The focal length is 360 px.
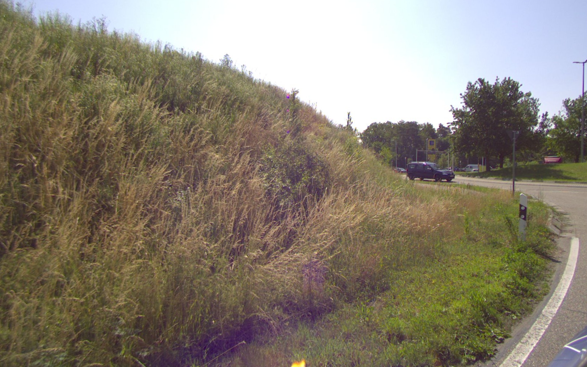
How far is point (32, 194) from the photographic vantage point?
14.4ft

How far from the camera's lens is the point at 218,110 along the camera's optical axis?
29.9 ft

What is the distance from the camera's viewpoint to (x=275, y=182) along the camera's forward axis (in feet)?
20.4

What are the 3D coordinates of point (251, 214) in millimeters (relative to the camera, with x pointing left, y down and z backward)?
(656, 456, -5568)

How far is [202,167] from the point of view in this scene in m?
6.39

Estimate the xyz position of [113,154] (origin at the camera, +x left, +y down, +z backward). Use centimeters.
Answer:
(263, -40, -520)

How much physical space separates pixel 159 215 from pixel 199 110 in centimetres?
490

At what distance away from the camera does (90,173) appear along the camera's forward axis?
5.27 m

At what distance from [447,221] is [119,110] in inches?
297

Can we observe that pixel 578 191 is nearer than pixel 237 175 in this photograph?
No

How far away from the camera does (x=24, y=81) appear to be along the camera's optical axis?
6087mm

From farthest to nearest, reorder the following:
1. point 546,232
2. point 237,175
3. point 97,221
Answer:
point 546,232, point 237,175, point 97,221

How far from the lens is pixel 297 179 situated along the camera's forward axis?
271 inches

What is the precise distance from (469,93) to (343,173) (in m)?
34.8

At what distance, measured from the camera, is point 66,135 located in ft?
16.9

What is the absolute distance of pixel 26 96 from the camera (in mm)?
5729

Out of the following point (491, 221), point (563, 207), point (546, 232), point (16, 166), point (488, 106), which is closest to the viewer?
point (16, 166)

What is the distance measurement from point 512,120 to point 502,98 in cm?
291

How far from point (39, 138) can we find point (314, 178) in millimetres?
4492

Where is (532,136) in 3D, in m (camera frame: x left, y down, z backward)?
(-28.39, -5.44, -43.24)

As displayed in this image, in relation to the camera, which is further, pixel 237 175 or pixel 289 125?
pixel 289 125

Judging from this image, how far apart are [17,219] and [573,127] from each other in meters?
54.9

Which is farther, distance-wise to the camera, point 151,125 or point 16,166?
point 151,125
